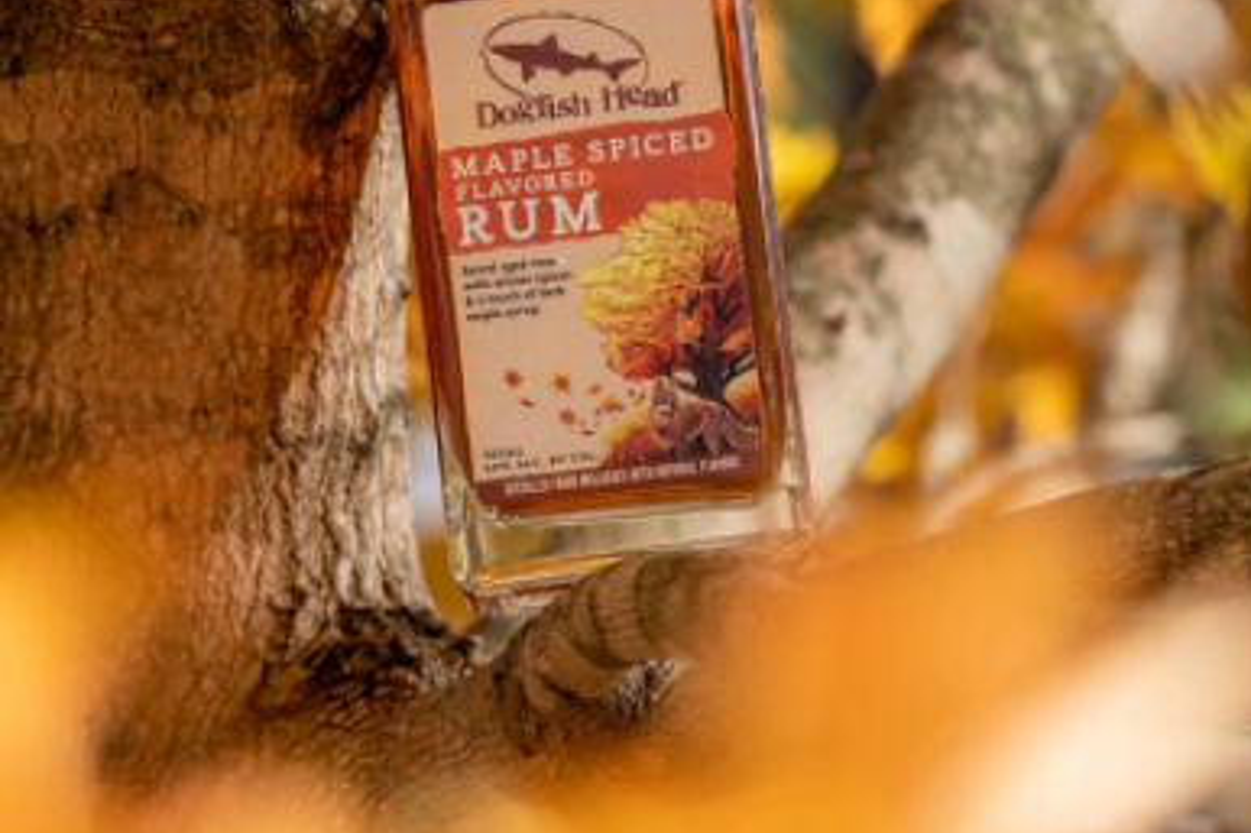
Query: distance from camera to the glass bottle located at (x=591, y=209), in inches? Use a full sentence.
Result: Relative to the camera, the glass bottle located at (x=591, y=209) sits at a depth of 22.6 inches.
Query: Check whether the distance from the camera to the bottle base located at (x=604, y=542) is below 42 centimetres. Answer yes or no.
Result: no
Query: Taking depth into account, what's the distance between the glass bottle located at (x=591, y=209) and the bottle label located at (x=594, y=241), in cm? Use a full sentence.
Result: The bottle label located at (x=594, y=241) lies at a distance from the glass bottle located at (x=591, y=209) of about 0.8 centimetres.
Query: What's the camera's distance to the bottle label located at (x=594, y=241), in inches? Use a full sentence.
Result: Looking through the camera, the bottle label located at (x=594, y=241) is about 22.7 inches away.
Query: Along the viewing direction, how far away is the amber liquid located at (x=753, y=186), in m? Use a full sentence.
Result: From the lens, the amber liquid located at (x=753, y=186) is about 0.584 metres away.
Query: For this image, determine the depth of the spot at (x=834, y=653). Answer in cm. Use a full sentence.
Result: The z-distance from the camera to the spot at (x=834, y=653) is 46.1 centimetres.
